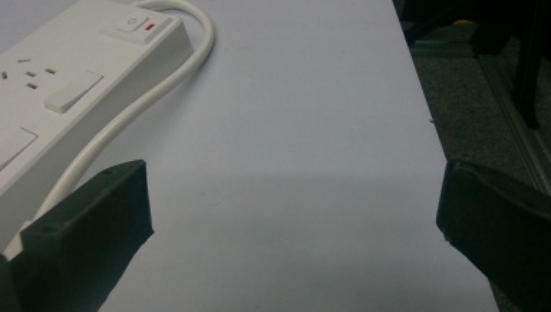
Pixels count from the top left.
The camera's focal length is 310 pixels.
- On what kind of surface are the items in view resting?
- A plain white tabletop
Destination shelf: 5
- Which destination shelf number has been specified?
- Shelf 5
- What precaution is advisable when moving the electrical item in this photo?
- Avoid pulling on its cable
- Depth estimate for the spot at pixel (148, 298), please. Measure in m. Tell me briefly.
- Roughly 0.125 metres.
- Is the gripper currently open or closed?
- The gripper is open.
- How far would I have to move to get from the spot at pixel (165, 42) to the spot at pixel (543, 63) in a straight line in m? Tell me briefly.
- approx 1.489 metres
